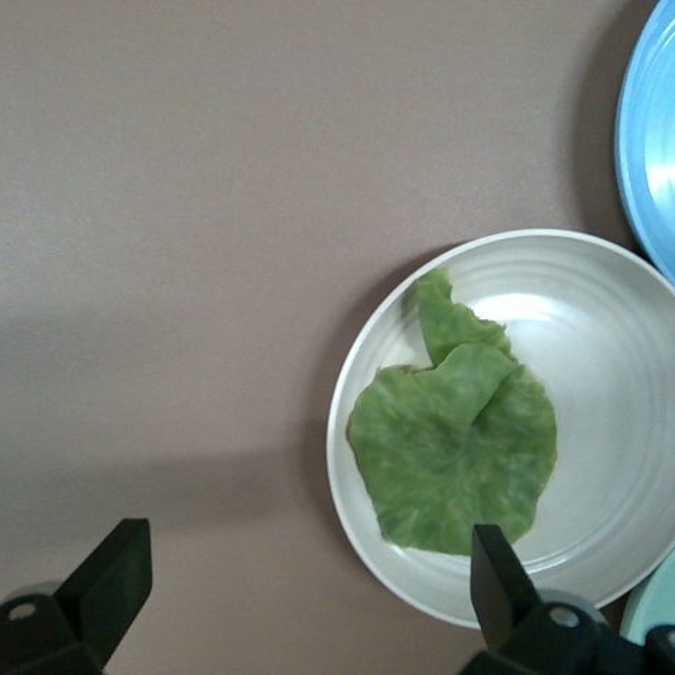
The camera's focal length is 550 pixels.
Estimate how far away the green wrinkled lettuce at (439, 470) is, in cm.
27.3
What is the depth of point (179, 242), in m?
0.254
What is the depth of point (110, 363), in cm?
25.7
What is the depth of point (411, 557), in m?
0.273
